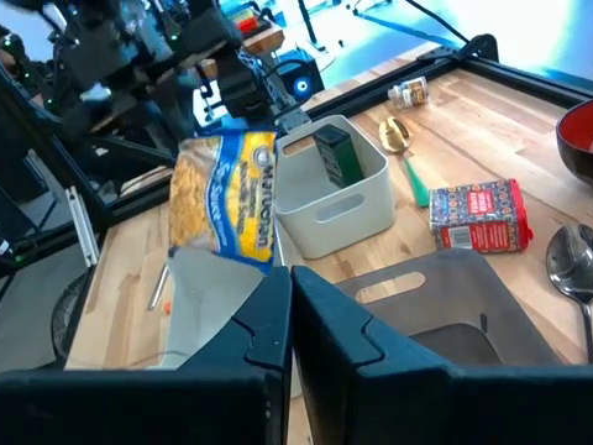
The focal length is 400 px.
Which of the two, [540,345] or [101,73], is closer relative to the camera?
[540,345]

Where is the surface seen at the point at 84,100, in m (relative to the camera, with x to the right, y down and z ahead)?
(-0.194, -0.112, 0.351)

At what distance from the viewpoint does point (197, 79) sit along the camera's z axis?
0.373 m

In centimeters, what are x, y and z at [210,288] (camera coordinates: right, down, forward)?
(-10.9, 8.3, 49.9)

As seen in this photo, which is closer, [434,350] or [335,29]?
[434,350]

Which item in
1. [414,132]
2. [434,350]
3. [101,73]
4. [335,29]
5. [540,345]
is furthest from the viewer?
[335,29]

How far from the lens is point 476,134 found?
1.881 ft

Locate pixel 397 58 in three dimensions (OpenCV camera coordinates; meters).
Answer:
(0.210, -0.345, 0.869)

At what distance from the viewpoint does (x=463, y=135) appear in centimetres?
58.0

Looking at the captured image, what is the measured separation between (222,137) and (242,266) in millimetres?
181

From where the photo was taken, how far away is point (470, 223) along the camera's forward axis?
39.0 centimetres

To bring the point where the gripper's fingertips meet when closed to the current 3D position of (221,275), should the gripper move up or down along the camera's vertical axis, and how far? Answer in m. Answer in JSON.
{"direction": "down", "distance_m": 0.047}

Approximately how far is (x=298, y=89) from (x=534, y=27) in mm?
1787

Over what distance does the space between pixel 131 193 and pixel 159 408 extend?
2.774 ft

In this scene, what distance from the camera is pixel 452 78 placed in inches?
28.64

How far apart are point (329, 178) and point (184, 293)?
26.9 cm

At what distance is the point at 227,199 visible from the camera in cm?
34.7

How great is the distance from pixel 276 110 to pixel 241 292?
0.384 meters

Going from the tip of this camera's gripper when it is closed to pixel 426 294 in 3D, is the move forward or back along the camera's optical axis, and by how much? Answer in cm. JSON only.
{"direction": "forward", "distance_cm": 23.5}

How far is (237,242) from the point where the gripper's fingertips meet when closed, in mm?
229

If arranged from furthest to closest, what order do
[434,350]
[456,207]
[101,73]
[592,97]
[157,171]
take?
[157,171], [592,97], [456,207], [434,350], [101,73]

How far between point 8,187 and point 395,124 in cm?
367.2

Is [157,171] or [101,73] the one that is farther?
[157,171]

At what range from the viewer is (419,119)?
0.662 metres

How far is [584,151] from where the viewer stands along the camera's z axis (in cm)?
37.6

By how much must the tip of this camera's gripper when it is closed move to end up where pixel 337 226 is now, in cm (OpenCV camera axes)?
(4.5, -1.3, 35.3)

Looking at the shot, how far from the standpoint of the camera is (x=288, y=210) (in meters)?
0.587
